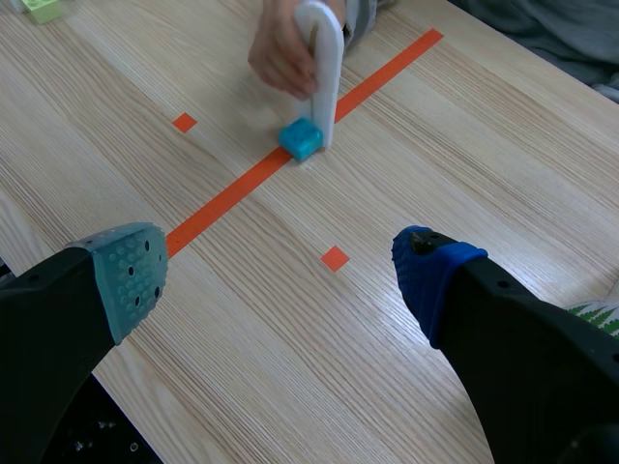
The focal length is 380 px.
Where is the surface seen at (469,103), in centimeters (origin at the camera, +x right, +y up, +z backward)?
(18.1, 14.8, -44.1)

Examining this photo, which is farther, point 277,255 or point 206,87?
point 206,87

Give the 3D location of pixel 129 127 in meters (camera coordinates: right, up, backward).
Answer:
(-0.196, 0.109, -0.395)

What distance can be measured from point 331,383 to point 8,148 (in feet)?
1.274

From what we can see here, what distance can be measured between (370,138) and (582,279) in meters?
0.251

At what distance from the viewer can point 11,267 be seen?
32.6 centimetres

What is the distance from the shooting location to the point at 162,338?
1.019 ft

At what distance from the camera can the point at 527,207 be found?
1.272 ft

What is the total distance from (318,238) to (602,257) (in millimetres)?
282

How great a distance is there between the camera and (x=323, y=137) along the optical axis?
0.385 m

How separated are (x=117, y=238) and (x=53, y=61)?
45.2cm

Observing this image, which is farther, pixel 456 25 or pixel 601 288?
pixel 456 25

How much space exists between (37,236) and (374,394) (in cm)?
32.9

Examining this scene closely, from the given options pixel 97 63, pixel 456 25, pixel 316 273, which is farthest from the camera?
pixel 456 25

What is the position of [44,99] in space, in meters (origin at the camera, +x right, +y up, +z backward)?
(-0.292, 0.142, -0.403)

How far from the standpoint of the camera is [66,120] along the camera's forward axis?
1.290 ft

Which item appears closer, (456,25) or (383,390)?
(383,390)

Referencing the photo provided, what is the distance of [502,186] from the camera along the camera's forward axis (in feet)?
1.302

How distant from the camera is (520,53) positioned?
48.2 cm

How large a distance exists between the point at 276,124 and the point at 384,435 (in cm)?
31.4

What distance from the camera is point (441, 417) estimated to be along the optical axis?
0.986 ft

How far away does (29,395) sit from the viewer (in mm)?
74

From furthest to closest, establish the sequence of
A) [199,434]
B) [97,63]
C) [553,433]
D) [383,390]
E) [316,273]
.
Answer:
1. [97,63]
2. [316,273]
3. [383,390]
4. [199,434]
5. [553,433]
